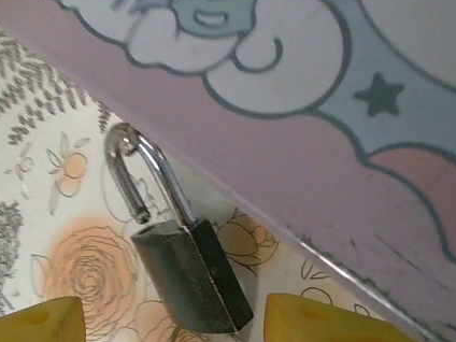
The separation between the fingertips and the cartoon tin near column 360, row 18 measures 7.0 centimetres.
